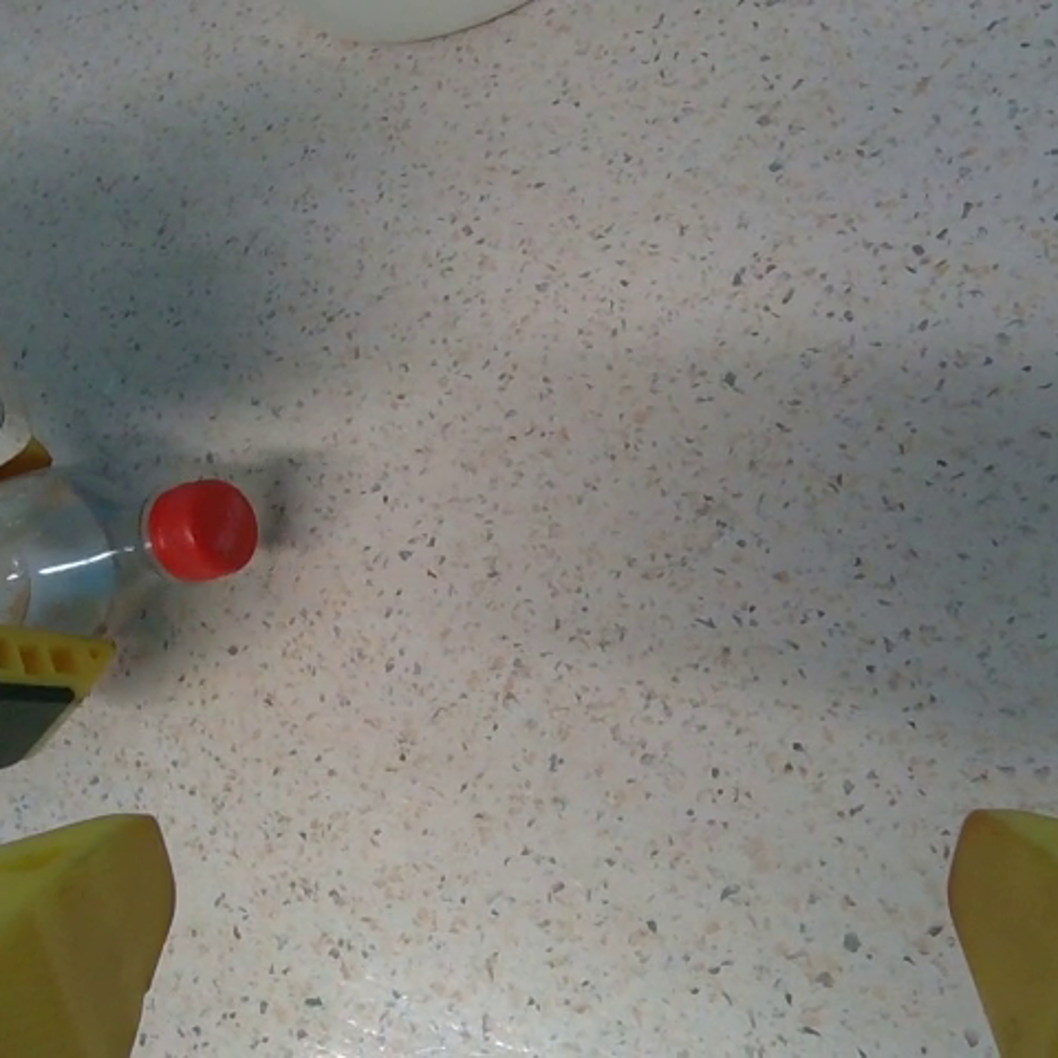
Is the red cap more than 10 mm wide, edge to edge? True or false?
true
